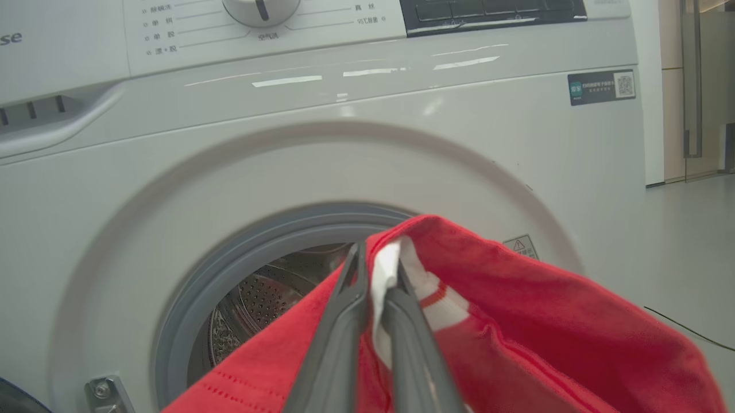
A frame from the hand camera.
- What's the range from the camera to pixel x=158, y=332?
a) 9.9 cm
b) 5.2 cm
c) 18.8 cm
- c
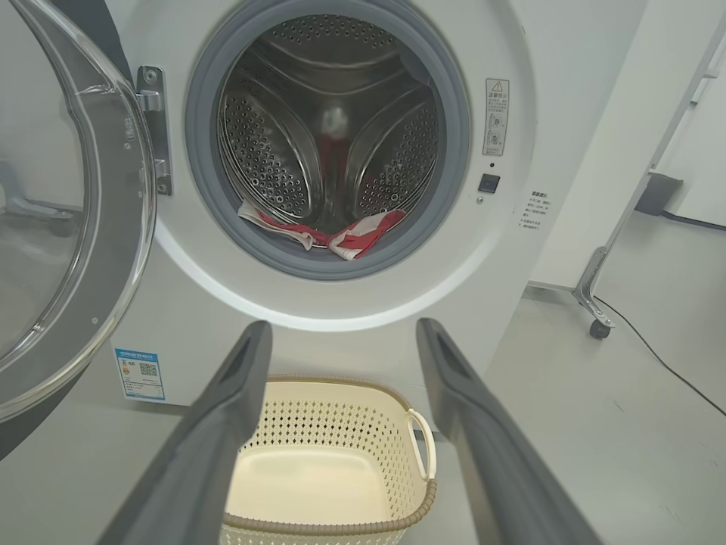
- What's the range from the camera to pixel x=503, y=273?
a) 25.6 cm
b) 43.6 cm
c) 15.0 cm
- b
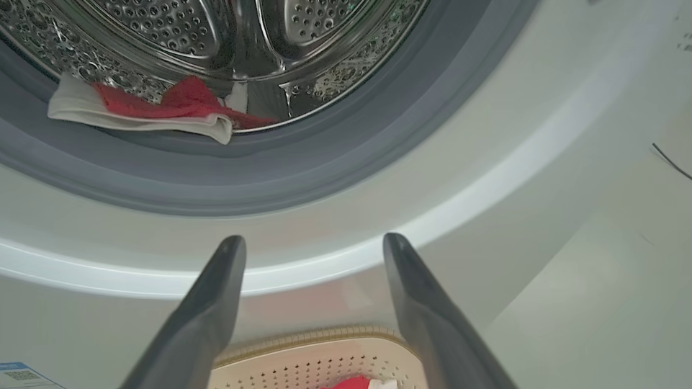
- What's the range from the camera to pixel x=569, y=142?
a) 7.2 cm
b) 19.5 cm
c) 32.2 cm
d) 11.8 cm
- b
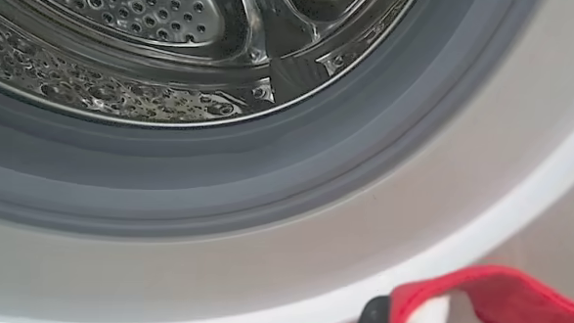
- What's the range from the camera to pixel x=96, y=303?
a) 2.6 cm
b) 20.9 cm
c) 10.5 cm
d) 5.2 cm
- b
